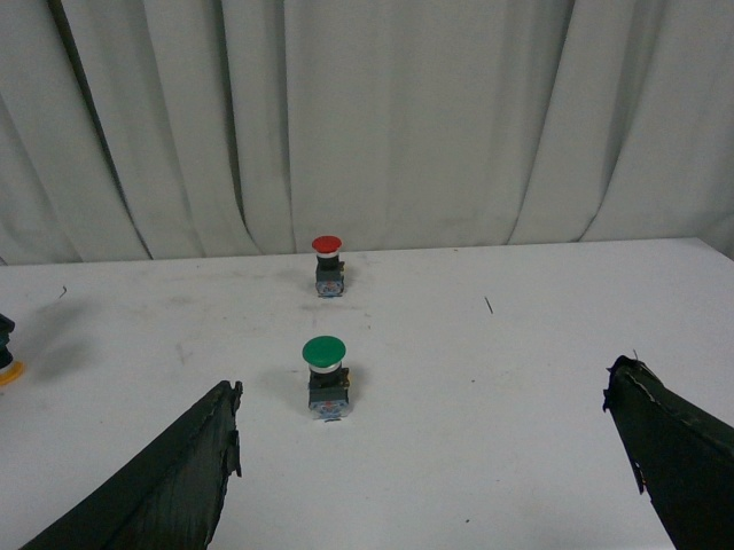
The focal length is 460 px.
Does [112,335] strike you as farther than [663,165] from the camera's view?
No

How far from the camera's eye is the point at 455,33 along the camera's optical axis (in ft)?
1.743

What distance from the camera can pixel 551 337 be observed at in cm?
52.6

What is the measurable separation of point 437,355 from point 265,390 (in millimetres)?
188

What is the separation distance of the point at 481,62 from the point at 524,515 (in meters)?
0.490

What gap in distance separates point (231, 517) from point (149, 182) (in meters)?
0.471

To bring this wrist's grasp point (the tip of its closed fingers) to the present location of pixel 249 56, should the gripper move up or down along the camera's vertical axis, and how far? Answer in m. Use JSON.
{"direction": "up", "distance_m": 0.286}

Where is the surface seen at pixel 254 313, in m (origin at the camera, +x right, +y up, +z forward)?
(-0.146, -0.042, 0.585)

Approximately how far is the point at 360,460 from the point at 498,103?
1.512ft

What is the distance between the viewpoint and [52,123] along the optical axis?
0.578 m

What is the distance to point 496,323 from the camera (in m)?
0.552

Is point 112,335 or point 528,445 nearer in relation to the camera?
point 528,445

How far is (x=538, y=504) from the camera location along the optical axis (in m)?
0.352

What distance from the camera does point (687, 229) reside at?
708 mm

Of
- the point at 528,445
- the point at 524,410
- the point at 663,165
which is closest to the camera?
the point at 528,445

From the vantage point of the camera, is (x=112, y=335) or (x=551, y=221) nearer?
(x=112, y=335)

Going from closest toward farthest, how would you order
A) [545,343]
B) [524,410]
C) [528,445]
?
[528,445]
[524,410]
[545,343]

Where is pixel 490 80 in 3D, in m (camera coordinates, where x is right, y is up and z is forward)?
(0.151, 0.248, 0.564)

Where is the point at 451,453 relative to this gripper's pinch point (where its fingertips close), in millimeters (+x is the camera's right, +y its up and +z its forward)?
(64, -127, 294)

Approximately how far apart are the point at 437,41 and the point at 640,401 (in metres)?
0.542

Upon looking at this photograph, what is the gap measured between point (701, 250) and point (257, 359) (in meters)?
0.671

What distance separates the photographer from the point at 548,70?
1.844 ft

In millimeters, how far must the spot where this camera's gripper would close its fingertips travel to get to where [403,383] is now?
380

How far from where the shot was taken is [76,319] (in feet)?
1.919

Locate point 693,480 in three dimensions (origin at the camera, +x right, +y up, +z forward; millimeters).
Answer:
(56, -34, 78)

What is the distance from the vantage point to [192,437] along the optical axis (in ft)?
0.259

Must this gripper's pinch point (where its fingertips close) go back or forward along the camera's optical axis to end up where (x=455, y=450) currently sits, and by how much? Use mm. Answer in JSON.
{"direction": "forward", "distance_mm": 296}
